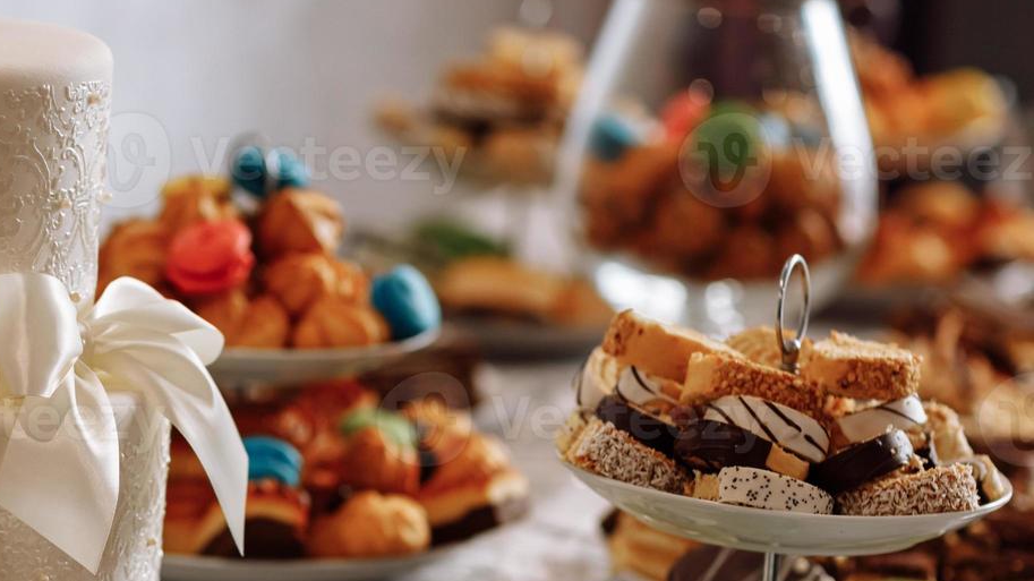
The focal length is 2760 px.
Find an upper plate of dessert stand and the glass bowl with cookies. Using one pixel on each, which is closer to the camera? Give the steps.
Upper plate of dessert stand: at (779, 523), depth ≈ 109.5 cm
Glass bowl with cookies: at (716, 148), depth ≈ 173.5 cm
Depths: 109.5 < 173.5
Answer: upper plate of dessert stand
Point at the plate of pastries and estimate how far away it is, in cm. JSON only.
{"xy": [772, 439], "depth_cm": 110.2}
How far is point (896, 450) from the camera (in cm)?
110.0
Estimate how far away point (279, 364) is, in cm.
139.6
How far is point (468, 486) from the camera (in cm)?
140.0
